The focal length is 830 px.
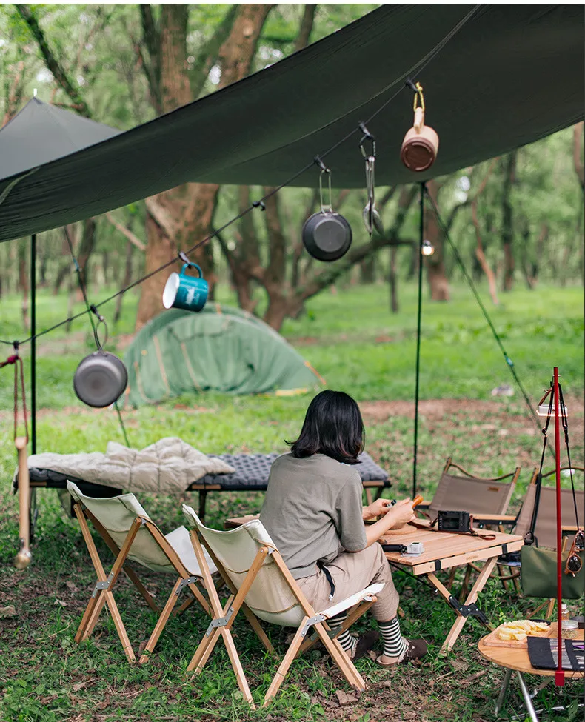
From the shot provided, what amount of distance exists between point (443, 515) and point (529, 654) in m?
1.23

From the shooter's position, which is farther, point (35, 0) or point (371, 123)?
point (35, 0)

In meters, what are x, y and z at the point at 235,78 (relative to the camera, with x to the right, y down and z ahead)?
(-0.68, -3.37, 9.93)

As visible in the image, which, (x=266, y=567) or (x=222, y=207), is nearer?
(x=266, y=567)

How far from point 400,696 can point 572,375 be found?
343 inches

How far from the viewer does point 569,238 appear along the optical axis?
1171 inches

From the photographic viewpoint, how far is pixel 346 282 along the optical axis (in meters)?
34.2

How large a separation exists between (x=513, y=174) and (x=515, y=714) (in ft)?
66.8

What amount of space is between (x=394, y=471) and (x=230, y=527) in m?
3.23

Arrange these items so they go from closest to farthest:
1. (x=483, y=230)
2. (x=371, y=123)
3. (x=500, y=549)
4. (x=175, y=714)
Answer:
(x=175, y=714), (x=500, y=549), (x=371, y=123), (x=483, y=230)

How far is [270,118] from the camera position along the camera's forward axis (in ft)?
11.7

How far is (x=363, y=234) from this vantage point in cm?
2391

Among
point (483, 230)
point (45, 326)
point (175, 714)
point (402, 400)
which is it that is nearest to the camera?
point (175, 714)

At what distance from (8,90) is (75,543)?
29.5 feet

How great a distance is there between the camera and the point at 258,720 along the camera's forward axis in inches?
121

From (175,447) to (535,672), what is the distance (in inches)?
115

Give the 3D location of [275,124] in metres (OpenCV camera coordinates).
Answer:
(-0.08, -1.03, 3.62)

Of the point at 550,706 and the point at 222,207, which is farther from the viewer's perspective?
the point at 222,207

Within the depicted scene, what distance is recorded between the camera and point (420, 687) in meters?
3.38

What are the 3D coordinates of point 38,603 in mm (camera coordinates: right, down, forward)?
(-1292, 1230, 4223)

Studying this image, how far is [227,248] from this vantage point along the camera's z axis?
574 inches

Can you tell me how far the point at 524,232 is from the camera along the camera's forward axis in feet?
86.0

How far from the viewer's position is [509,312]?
1934 cm
